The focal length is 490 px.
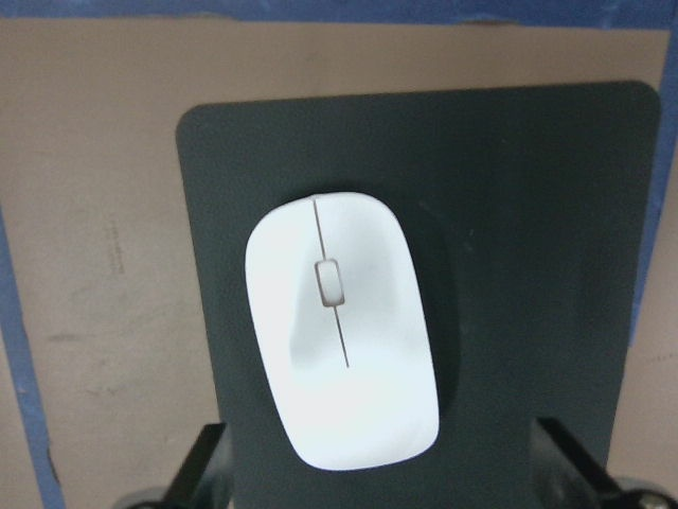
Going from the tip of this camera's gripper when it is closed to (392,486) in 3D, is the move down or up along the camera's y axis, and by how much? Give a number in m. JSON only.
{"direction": "down", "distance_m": 0.044}

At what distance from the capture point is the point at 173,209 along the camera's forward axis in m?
0.176

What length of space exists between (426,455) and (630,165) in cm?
14.0

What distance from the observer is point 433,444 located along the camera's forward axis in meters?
0.208

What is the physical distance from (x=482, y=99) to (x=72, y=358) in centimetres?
18.4

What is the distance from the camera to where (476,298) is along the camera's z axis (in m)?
0.187

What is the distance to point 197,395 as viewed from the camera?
20.1cm

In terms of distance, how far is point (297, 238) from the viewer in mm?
161

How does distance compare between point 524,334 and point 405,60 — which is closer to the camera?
point 405,60

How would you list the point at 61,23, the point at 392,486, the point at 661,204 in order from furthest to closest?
the point at 392,486
the point at 661,204
the point at 61,23

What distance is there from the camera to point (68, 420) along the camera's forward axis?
205 mm

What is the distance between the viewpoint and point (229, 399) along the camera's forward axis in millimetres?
201

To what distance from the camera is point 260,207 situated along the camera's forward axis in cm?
17.6

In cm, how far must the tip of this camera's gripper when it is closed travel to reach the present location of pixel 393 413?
1.9

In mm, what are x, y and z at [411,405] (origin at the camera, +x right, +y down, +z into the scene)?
(24, 56, 177)

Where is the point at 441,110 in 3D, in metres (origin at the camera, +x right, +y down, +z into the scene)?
(0.032, -0.047, 0.165)

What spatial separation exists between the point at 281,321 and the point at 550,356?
0.361 ft

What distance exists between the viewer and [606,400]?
20.3cm

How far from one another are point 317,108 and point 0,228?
12.4 cm

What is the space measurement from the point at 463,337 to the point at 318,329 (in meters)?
0.063

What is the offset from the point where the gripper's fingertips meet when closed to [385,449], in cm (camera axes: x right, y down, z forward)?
(0.4, 1.6, 2.8)

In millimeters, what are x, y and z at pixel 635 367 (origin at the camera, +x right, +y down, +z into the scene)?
(118, 47, 199)

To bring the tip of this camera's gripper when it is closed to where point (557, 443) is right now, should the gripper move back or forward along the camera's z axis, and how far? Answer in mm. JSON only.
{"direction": "back", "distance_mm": 31}

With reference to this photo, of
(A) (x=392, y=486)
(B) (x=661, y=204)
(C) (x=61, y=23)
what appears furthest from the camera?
(A) (x=392, y=486)

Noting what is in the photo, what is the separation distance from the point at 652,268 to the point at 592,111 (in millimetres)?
66

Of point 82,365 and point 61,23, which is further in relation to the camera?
point 82,365

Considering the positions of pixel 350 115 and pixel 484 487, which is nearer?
pixel 350 115
